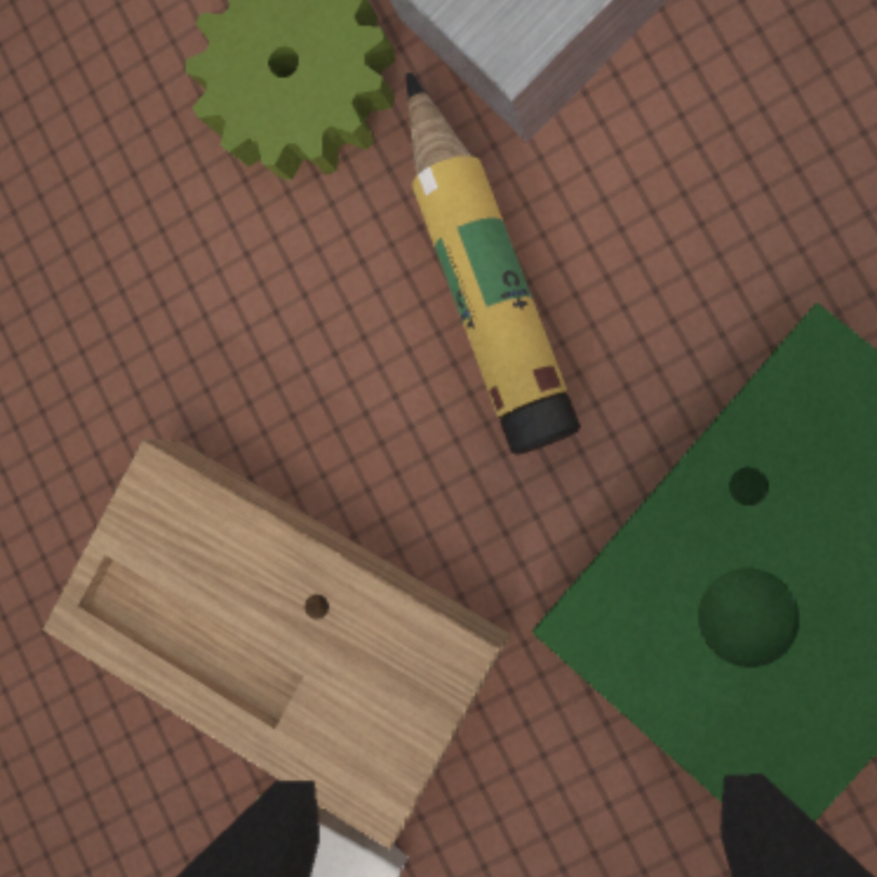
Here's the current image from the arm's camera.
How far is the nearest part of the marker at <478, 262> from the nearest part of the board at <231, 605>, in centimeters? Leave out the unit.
4.1

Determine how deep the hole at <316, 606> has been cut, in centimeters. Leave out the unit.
1.0

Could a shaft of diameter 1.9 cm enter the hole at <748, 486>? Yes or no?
no

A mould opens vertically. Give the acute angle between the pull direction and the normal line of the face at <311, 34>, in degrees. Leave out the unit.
0

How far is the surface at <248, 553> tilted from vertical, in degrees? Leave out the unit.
90

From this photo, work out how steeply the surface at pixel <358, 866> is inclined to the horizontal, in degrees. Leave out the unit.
0

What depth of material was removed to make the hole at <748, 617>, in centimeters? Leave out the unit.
0.6

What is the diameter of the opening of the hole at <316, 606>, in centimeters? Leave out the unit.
0.6

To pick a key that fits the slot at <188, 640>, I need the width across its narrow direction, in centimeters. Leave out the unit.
1.5

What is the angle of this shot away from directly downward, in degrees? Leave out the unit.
13

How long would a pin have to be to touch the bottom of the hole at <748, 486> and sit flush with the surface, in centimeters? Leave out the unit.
0.6

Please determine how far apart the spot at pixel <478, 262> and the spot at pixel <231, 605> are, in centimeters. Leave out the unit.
10.3

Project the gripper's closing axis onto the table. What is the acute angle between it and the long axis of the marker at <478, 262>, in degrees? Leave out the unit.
70

